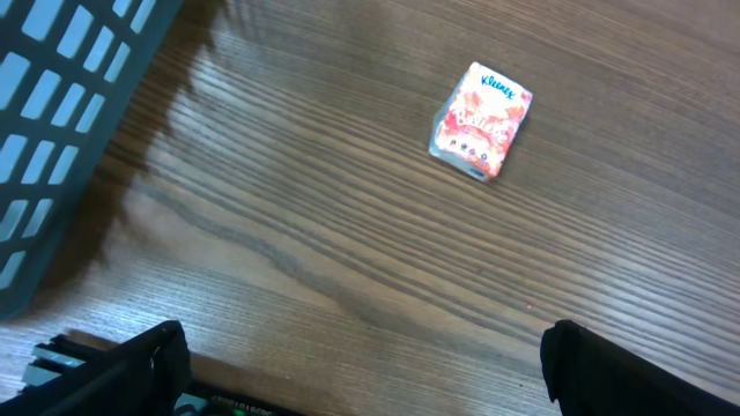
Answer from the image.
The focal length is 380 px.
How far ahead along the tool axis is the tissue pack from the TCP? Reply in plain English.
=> Only counting the approach direction, the tissue pack is forward of the fingertip plane by 20.7 cm.
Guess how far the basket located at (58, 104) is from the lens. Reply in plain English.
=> In camera coordinates, the basket has a depth of 20.3 cm.
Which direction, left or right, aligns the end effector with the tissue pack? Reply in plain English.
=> From the hand's current position, the tissue pack is to the right.
